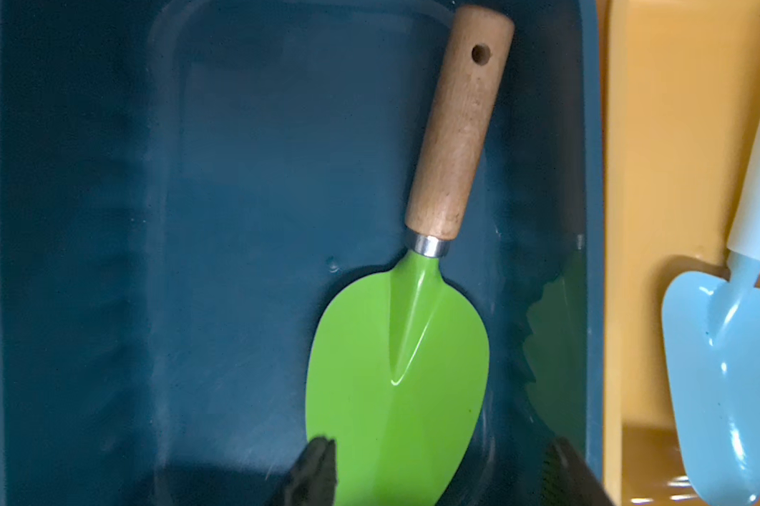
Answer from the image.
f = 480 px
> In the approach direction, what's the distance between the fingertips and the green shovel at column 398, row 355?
Approximately 0.080 m.
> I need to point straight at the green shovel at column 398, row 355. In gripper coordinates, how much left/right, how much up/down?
Left: 0.020 m and down: 0.052 m.
